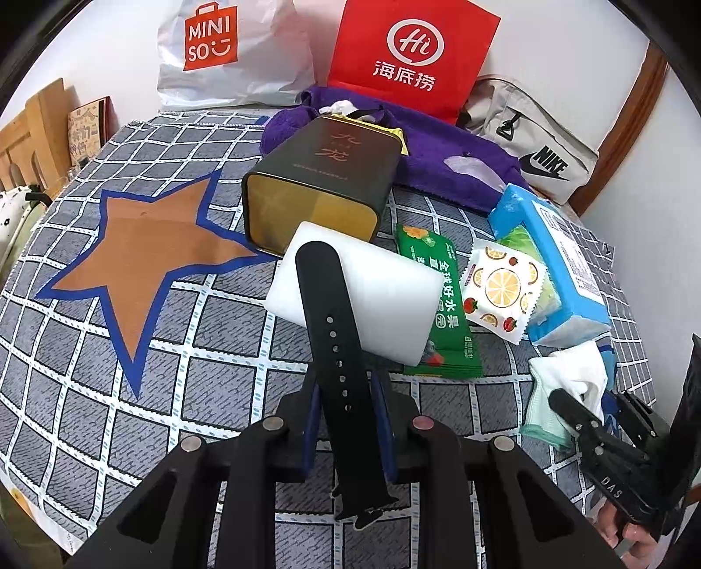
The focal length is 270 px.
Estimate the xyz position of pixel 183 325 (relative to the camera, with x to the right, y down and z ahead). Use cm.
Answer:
(-9.1, 1.2, 13.1)

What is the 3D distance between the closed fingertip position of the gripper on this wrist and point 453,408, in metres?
0.072

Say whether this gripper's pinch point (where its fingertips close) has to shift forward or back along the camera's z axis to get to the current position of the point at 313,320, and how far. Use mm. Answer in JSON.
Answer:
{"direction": "back", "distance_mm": 21}

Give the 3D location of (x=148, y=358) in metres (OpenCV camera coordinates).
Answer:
(-0.108, 0.030, 0.116)

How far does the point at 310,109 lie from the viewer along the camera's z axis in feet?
0.849

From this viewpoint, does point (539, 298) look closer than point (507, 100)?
Yes

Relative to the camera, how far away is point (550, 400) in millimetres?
147

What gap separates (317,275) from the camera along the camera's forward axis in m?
0.116

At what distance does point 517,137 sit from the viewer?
337 mm

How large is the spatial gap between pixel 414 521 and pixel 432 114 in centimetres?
50.3

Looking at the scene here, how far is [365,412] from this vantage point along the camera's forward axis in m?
0.099

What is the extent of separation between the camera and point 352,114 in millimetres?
264

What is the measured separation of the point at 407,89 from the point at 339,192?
0.352 meters

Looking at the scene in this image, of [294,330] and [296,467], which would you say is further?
[294,330]

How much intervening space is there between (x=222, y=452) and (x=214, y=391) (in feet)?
0.194

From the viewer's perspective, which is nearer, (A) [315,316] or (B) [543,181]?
(A) [315,316]

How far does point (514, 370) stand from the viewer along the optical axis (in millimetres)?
168

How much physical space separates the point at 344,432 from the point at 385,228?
16.5cm

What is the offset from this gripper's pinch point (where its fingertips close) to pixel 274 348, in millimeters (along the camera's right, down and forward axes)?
(-38, -11, 9)

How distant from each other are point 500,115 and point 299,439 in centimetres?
54.3

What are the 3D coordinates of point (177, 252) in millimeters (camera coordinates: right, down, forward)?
(-115, -35, 155)

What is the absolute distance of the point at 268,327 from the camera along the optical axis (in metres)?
0.145

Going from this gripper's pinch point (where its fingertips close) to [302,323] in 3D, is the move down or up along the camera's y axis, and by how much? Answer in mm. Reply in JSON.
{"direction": "up", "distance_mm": 26}

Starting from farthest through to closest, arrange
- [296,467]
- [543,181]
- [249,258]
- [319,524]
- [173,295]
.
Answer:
1. [543,181]
2. [249,258]
3. [173,295]
4. [319,524]
5. [296,467]

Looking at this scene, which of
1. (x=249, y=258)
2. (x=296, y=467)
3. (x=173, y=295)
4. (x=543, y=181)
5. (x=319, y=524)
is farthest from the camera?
(x=543, y=181)

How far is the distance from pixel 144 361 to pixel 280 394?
0.080 metres

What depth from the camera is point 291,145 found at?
5.69 inches
